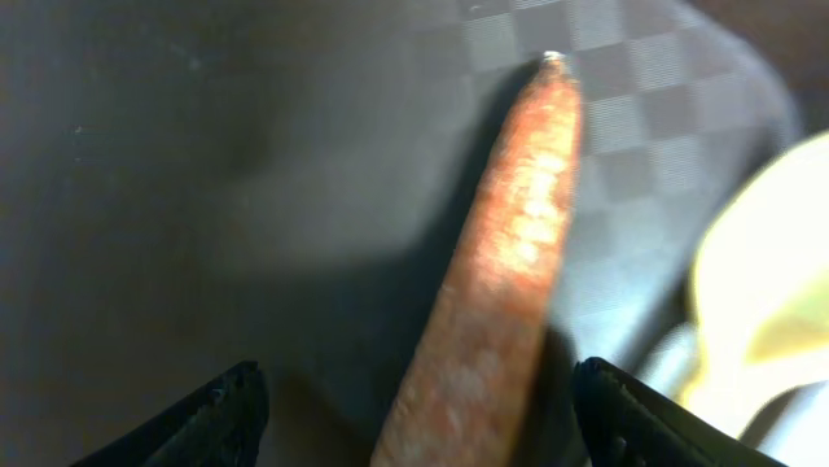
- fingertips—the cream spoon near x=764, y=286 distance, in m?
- ~0.083 m.
